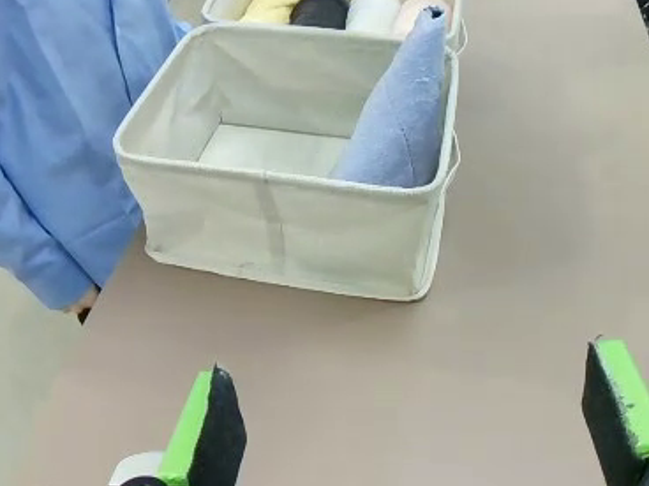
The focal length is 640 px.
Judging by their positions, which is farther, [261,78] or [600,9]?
[600,9]

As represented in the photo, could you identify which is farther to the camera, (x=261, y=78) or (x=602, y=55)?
(x=602, y=55)

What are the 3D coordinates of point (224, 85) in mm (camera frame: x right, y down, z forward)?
(-113, -177, 699)

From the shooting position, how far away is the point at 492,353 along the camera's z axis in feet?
1.772

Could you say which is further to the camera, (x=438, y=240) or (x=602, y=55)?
(x=602, y=55)

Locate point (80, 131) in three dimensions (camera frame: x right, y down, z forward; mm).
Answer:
(-277, -122, 678)

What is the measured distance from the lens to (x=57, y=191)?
0.702m

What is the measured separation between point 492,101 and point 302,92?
0.251m

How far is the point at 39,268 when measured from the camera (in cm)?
74.5

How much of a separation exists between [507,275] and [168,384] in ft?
1.070

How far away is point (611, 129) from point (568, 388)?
0.373 m

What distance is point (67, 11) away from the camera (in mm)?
612

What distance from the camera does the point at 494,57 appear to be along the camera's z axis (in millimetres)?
834

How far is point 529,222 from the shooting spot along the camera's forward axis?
63.6cm

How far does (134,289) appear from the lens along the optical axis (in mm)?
590

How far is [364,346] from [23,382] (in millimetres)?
1259

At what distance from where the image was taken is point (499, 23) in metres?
0.892

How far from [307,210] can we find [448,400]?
0.195 m

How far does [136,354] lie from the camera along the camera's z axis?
54.5 centimetres

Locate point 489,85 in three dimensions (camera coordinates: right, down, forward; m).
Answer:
(0.214, -0.203, 0.790)

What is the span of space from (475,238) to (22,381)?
1315 mm

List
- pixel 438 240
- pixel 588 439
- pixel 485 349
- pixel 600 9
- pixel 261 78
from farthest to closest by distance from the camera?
1. pixel 600 9
2. pixel 261 78
3. pixel 438 240
4. pixel 485 349
5. pixel 588 439

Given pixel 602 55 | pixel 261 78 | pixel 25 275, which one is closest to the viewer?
pixel 261 78
